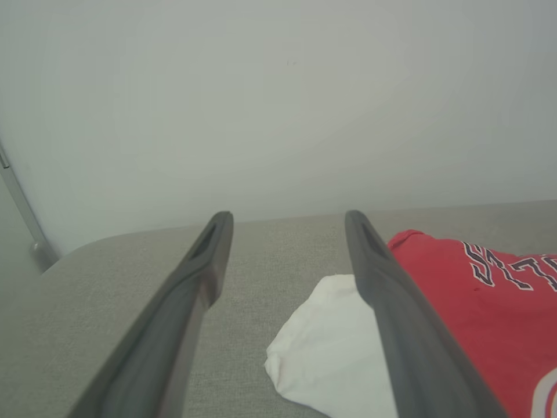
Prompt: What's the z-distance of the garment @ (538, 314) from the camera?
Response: 22.8 cm

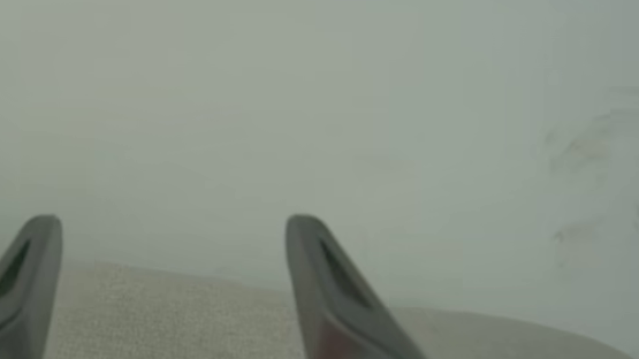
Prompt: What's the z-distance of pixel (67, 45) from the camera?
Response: 51.1 cm

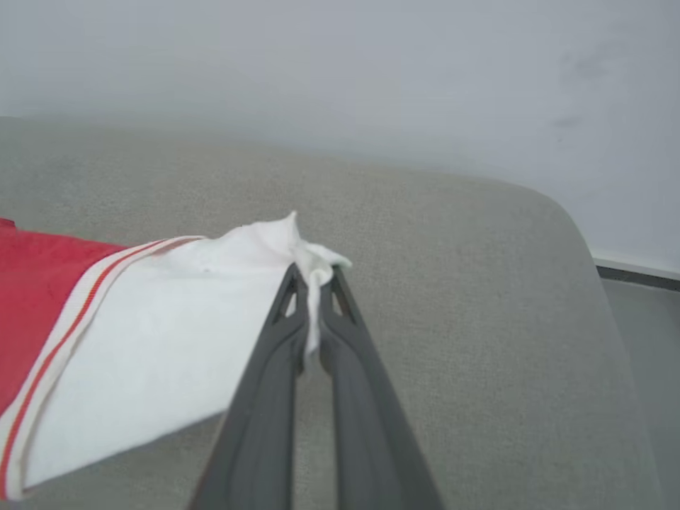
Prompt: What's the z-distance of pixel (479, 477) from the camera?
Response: 27.0 cm

